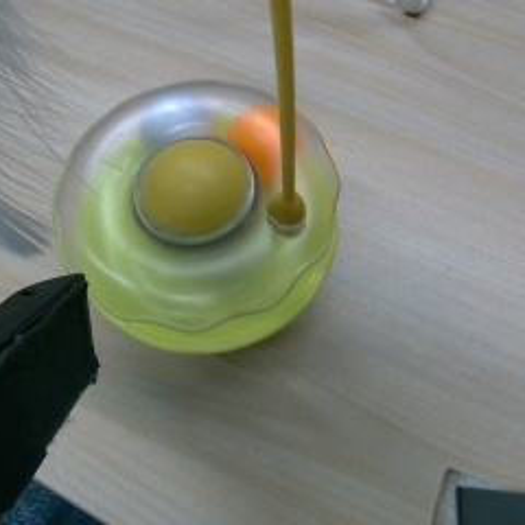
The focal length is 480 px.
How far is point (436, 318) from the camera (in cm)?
18.0
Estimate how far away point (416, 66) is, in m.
0.228
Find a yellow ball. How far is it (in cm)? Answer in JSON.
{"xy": [195, 189], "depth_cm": 13.1}
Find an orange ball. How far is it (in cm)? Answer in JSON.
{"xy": [257, 132], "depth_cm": 14.6}
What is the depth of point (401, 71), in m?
0.228
